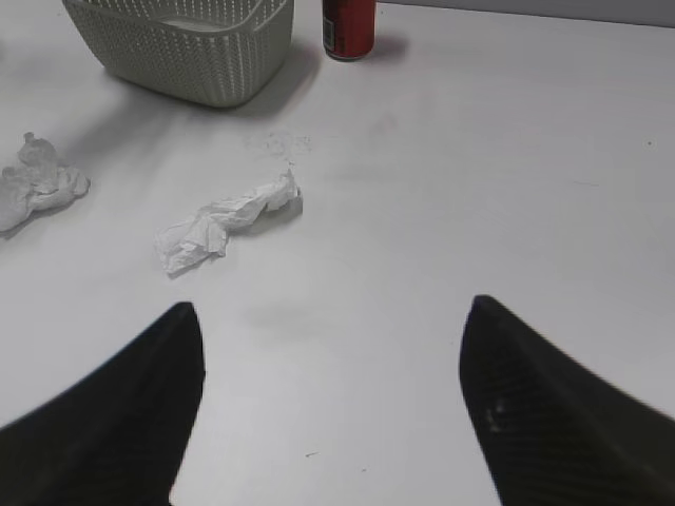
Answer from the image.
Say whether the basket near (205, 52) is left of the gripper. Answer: Yes
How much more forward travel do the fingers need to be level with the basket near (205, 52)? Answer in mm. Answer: Around 368mm
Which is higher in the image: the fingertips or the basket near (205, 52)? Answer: The basket near (205, 52)
